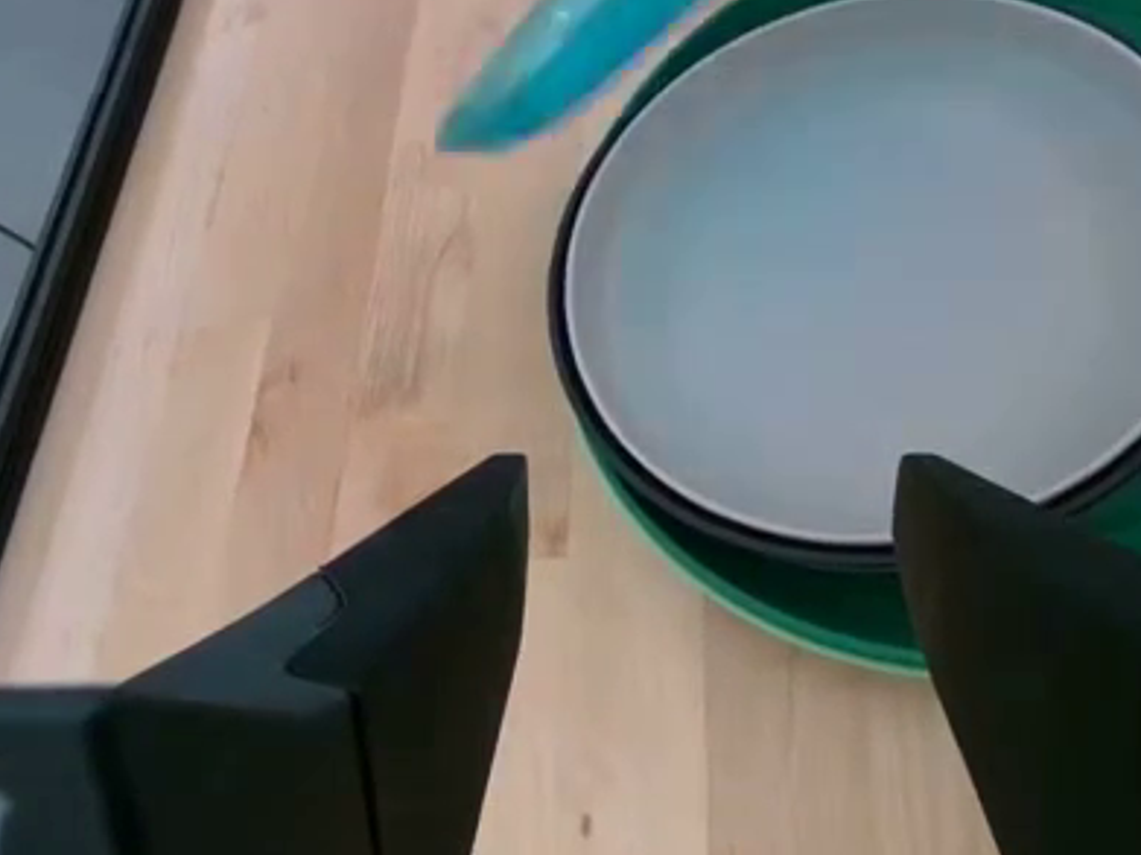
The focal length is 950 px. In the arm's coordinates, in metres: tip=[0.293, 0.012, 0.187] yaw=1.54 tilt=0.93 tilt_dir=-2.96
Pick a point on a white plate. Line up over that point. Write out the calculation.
White plate: pixel (900, 267)
Going straight down, the gripper lands at: (851, 757)
Gap right in the picture ≈ 0.034 m
Gap up in the picture ≈ 0.133 m
Picture right, in the arm's axes = (cos(yaw), sin(yaw)) = (cos(1.54), sin(1.54)) = (0.031, 1.000)
Picture up, in the arm's axes = (-sin(yaw), cos(yaw)) = (-1.000, 0.031)
Move = gap right × picture right + gap up × picture up = 0.034 × (0.031, 1.000) + 0.133 × (-1.000, 0.031) = (-0.132, 0.038) m
Goal = tip + move = (0.293, 0.012) + (-0.132, 0.038) = (0.161, 0.050) m
Distance to move = √((-0.132)² + 0.038²) = 0.137 m
Lined up before moving (within 0.02 m)? 0.137 ≥ 0.02, so no
